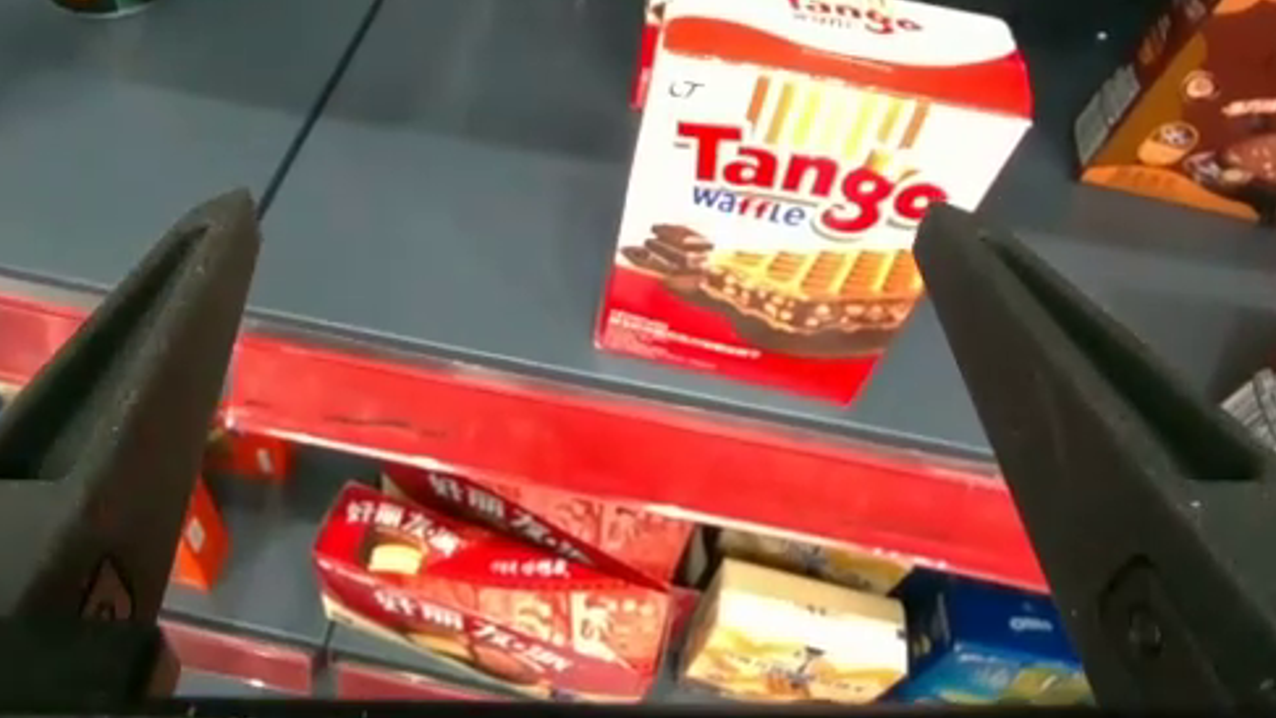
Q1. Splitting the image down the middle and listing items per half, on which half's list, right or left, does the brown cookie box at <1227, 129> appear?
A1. Right.

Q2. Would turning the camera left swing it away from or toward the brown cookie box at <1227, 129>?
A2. Away from.

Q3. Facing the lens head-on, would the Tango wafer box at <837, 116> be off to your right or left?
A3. Left.

